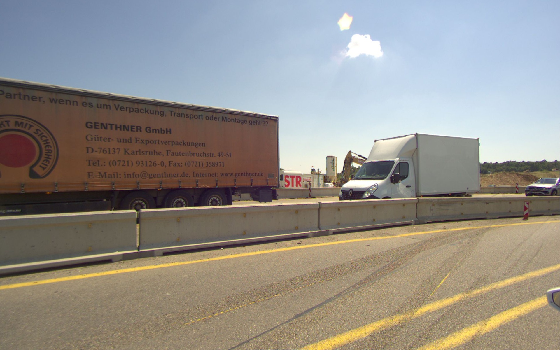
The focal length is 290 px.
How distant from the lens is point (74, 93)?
8401 millimetres

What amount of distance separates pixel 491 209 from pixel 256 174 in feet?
30.6

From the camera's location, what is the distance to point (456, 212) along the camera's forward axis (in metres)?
10.2

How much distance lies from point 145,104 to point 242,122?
3.59 metres

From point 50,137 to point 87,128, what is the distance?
934 millimetres

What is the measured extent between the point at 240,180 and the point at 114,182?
14.4ft

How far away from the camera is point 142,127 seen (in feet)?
31.0

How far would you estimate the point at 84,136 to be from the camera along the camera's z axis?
851 cm

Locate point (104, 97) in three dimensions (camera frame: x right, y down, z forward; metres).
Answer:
(-5.46, -2.35, 8.81)

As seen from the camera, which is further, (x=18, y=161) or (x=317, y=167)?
(x=317, y=167)

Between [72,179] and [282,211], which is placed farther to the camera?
[72,179]

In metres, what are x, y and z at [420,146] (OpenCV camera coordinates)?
(5.41, -1.16, 11.27)

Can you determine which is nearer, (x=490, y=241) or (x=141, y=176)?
(x=490, y=241)

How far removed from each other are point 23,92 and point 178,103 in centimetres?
414

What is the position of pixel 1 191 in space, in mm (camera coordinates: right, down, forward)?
(-7578, 377, 7767)

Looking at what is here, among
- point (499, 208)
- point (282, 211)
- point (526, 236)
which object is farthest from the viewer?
point (499, 208)

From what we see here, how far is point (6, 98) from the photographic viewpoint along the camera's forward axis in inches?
295

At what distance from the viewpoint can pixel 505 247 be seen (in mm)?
6188

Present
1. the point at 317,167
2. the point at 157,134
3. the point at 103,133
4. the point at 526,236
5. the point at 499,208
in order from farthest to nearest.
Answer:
the point at 317,167 → the point at 499,208 → the point at 157,134 → the point at 103,133 → the point at 526,236

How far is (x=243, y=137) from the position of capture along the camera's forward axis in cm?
1159

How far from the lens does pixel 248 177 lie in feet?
38.3

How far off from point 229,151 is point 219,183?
1252 millimetres

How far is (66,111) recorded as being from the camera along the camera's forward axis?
27.1 ft
